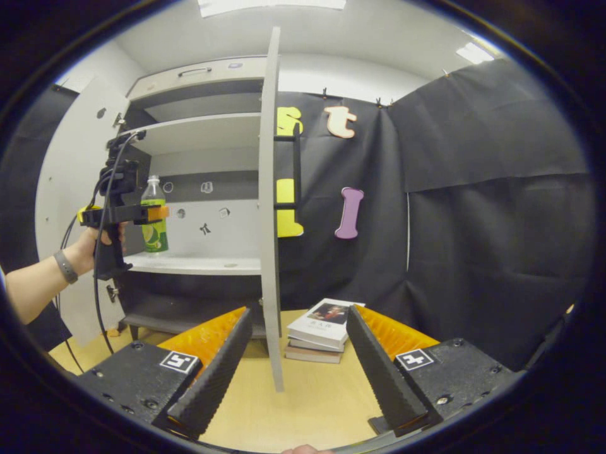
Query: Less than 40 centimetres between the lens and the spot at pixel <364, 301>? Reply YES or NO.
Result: NO.
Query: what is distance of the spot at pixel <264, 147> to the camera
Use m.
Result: 0.195 metres or so.
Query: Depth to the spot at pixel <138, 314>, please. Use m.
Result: Roughly 0.416 metres from the viewpoint.
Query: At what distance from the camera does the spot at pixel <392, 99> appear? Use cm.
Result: Its depth is about 102.3 centimetres.
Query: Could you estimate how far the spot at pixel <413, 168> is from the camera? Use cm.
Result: Looks like 94.3 centimetres.
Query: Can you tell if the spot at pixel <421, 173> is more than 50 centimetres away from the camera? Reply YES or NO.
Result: YES.
